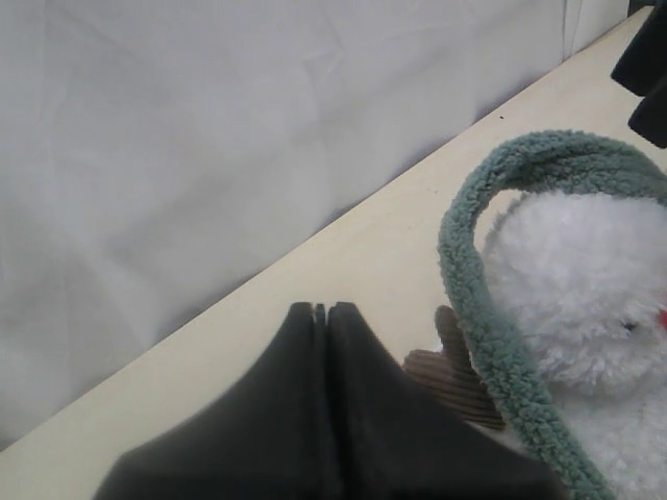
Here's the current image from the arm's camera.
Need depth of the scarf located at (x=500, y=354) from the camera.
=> 227 mm
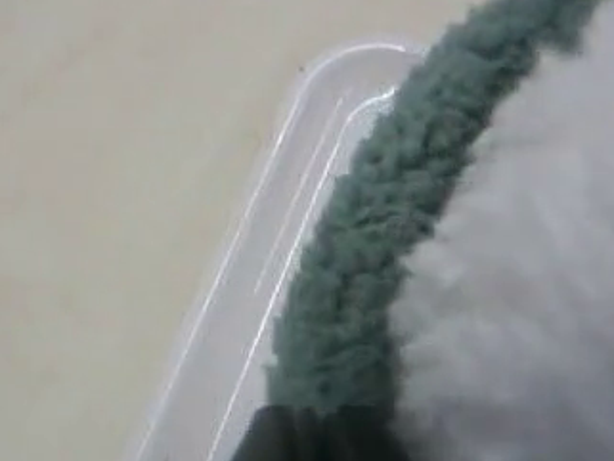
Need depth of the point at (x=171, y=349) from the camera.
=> 260 mm
